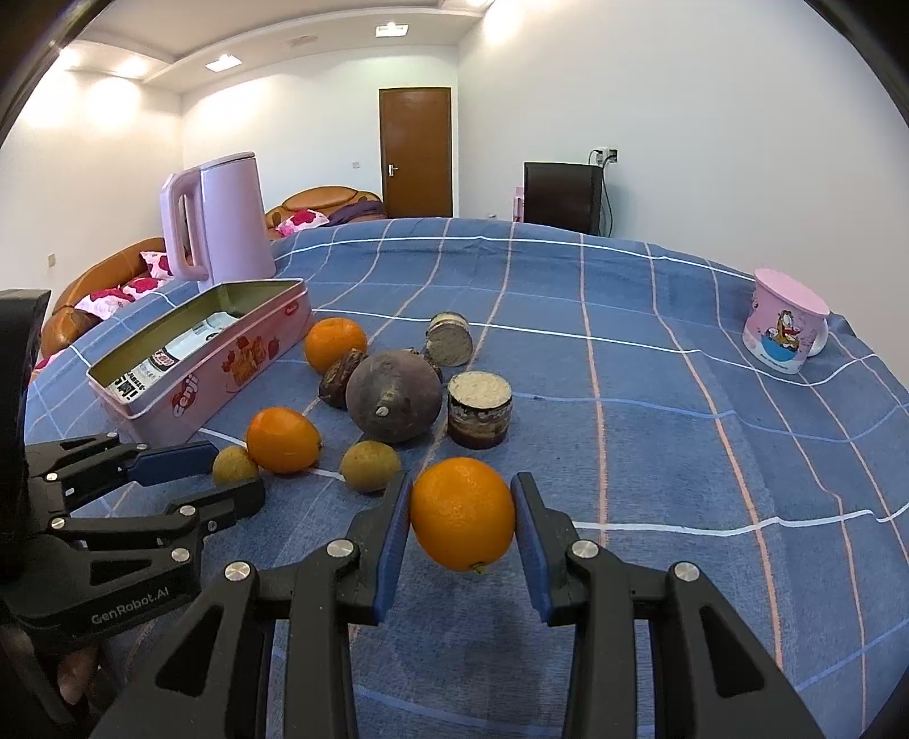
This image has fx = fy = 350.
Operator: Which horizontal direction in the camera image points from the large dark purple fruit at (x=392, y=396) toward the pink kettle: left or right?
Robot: Left.
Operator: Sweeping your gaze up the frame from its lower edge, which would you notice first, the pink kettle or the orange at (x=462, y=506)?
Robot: The orange.
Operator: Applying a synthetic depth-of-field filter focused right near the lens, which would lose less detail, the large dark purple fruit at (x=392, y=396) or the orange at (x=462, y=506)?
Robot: The orange.
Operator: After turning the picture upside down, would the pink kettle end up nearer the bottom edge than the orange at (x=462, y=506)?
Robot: Yes.
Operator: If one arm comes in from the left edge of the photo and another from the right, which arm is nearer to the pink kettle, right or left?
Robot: Left.
